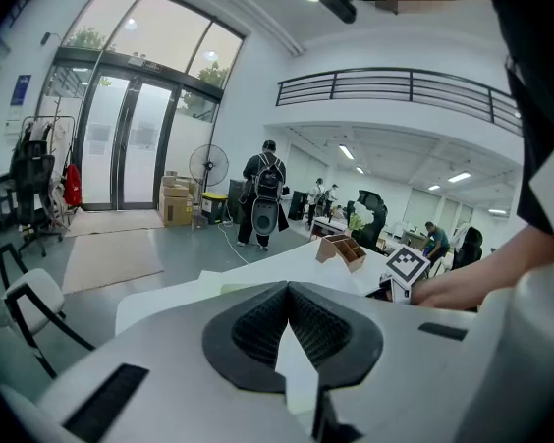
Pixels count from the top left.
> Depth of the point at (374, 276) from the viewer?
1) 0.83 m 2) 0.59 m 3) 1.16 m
2)
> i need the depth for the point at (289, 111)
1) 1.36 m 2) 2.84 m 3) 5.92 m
2)
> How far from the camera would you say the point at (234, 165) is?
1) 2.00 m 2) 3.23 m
2)
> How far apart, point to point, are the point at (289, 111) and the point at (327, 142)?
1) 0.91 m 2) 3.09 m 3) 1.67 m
3)
